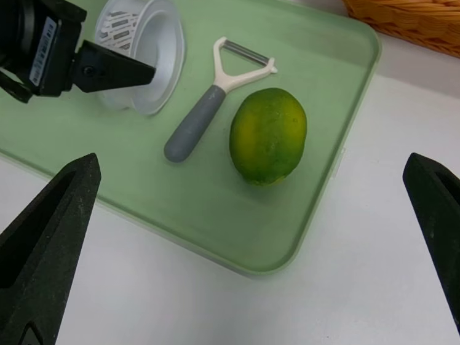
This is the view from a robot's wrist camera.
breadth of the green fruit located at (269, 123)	6.0 centimeters
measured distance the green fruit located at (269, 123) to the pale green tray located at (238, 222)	9.5 centimeters
